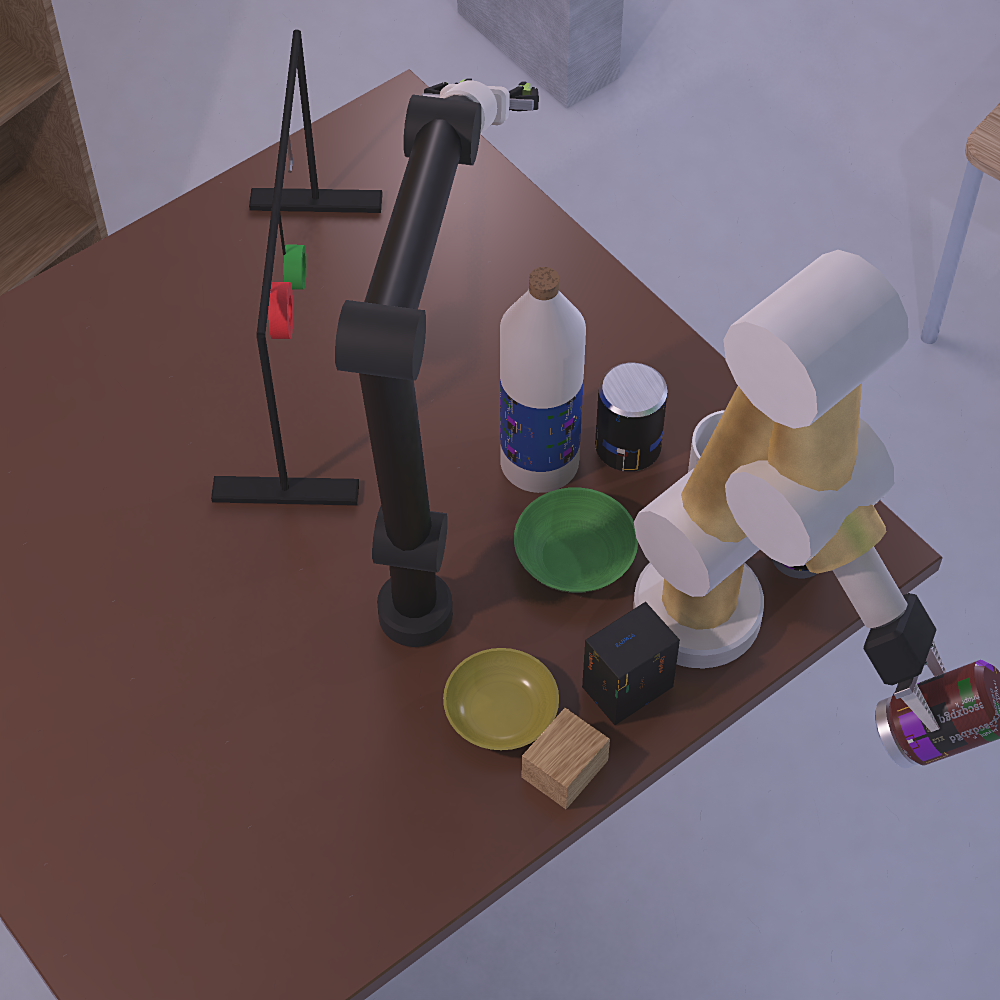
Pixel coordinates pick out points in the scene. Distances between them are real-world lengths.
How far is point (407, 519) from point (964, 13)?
2392 mm

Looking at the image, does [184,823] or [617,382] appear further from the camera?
[617,382]

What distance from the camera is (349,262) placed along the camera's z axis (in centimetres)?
242.4

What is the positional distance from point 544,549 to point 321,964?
0.515m

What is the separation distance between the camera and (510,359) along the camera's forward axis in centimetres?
206.4

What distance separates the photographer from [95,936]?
1.948 meters

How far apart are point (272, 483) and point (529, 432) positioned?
0.979 feet

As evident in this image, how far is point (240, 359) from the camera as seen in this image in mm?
2342

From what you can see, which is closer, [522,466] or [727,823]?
[522,466]

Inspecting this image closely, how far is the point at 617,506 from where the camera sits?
2.184 meters

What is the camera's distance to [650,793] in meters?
2.972

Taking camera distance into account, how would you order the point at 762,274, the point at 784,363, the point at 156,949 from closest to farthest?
the point at 784,363 → the point at 156,949 → the point at 762,274

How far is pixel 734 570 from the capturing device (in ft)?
6.542

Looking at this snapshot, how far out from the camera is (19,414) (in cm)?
229.9

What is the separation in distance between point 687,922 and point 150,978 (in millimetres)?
1118

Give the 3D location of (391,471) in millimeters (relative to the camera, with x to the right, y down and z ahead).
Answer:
(-99, -26, 1845)

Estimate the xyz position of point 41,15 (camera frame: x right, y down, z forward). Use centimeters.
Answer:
(-64.0, -67.7, 283.2)
